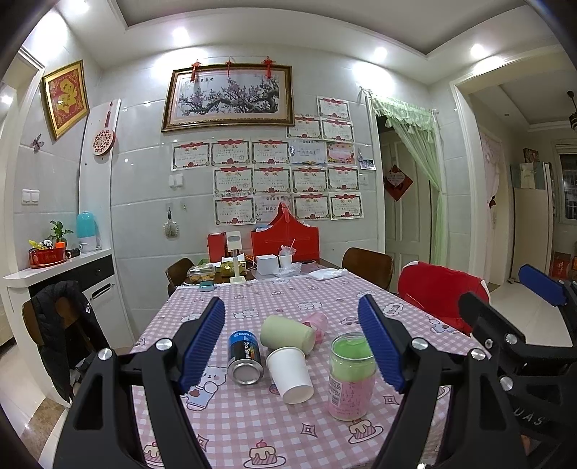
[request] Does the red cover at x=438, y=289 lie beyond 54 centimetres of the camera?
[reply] yes
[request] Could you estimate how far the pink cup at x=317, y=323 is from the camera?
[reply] about 49.3 centimetres
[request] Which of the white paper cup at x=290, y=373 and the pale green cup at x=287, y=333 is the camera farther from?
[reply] the pale green cup
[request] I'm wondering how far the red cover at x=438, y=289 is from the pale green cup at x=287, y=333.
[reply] about 65.0 centimetres
